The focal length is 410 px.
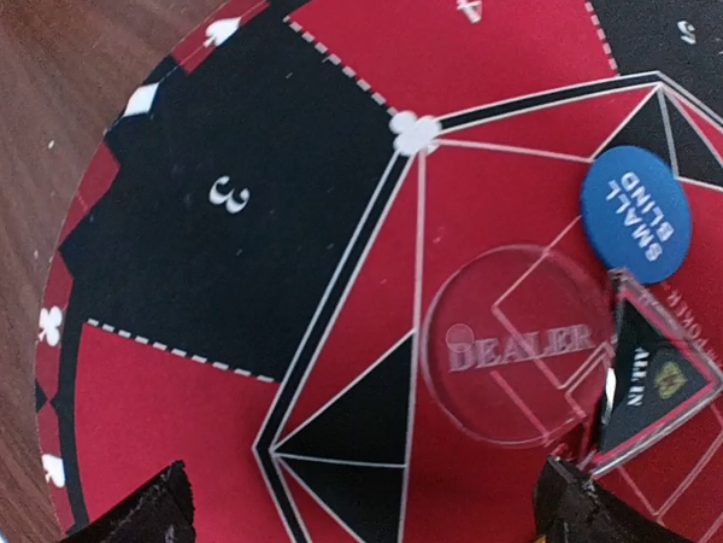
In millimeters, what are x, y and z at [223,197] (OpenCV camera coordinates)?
(-45, -24, 127)

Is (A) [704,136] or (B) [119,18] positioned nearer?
(A) [704,136]

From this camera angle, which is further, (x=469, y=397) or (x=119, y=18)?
(x=119, y=18)

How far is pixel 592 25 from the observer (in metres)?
0.13

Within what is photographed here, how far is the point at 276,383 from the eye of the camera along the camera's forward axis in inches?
4.72

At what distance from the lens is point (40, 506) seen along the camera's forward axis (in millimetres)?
119

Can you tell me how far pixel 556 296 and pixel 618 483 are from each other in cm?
7.3

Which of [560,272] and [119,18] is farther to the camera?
[119,18]

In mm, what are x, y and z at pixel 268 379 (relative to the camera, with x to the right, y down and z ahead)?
(-29, 33, 120)

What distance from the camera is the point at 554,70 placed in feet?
0.42

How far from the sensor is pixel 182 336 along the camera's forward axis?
12.3 cm

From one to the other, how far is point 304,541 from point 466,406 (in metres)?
0.07

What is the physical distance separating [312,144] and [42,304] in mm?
122

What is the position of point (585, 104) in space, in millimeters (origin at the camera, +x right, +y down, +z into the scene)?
(82, -61, 126)

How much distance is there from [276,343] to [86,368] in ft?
0.25

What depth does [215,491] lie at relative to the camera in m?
0.12

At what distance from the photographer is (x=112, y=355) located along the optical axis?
0.403 ft

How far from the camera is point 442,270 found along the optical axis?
12.2 centimetres

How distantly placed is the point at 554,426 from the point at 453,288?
0.06 meters

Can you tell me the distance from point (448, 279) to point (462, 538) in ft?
0.28

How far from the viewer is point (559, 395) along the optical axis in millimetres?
115
